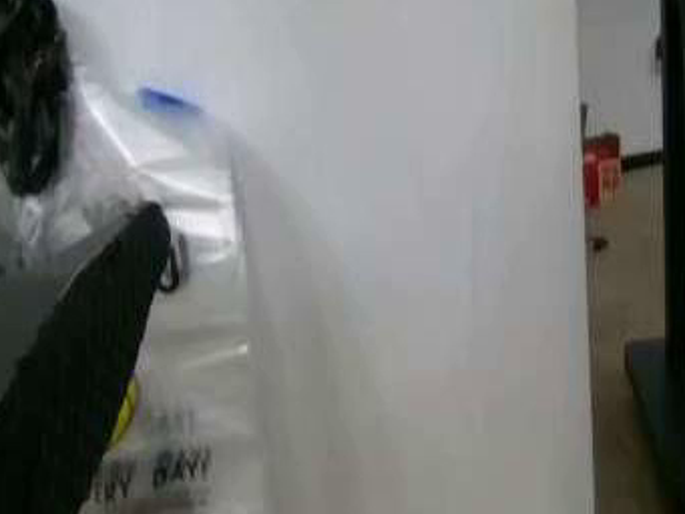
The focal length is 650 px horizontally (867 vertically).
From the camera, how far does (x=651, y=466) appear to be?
103.1 centimetres

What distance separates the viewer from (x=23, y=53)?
522mm

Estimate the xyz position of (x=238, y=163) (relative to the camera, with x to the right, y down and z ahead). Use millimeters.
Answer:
(-96, -65, 603)

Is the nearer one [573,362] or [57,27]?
[57,27]

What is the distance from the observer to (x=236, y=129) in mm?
599

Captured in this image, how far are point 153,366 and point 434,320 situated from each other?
0.881 ft

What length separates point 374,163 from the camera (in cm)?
62.1

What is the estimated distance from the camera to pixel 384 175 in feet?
2.045

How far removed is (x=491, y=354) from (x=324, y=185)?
0.216 meters

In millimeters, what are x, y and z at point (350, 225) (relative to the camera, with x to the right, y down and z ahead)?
(8, -23, 626)

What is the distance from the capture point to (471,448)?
678 mm

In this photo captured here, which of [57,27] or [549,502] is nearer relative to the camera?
[57,27]

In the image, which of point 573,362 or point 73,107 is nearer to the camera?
point 73,107

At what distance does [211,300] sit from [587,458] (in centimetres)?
42.4

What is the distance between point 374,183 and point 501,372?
20.0 cm

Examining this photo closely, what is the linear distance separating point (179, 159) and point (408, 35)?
22.7 cm

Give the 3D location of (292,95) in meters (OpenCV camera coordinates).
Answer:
(-0.046, -0.112, 0.601)

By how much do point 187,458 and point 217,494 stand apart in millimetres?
35

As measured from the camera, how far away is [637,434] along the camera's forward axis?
3.628ft

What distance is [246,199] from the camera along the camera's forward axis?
23.96 inches

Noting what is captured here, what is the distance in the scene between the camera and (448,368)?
2.172 ft
